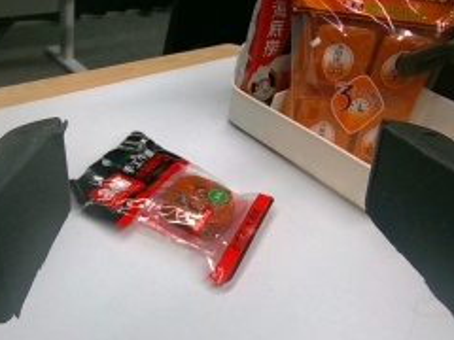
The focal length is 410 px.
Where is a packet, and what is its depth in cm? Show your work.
Position in the image: (140, 186)
Opposite edges: (97, 161), (248, 243)
Apparent span = sqrt((248 - 97)**2 + (243 - 161)**2) = 172 px
Actual span ~ 15.2 cm
Depth = focal length * actual span / apparent span = 410 * 15.2 / 172 = 36.2 cm
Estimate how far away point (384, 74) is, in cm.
41.7
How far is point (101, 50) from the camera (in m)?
2.148
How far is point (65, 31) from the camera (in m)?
1.823
